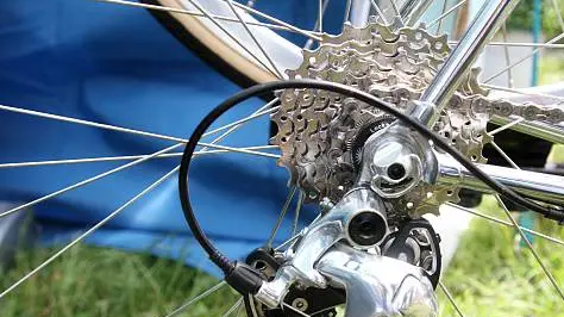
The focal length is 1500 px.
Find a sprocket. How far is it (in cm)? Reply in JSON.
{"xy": [345, 119], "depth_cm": 82.5}
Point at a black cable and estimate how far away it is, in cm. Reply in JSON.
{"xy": [350, 93], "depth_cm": 75.6}
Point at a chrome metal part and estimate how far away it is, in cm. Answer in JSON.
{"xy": [323, 243], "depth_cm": 78.3}
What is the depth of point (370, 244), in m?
0.785
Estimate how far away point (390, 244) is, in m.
0.804
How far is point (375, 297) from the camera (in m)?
0.762
